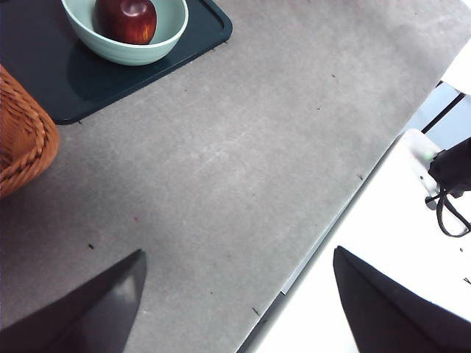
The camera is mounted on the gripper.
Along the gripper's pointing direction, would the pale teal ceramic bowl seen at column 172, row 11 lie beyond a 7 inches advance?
Yep
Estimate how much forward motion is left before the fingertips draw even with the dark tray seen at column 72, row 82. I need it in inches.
Approximately 9.5 inches
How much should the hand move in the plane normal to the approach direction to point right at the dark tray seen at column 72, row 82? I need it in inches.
Left by 6.6 inches, up by 1.7 inches
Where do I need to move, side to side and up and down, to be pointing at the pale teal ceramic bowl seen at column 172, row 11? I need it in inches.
Left by 3.0 inches, up by 4.4 inches
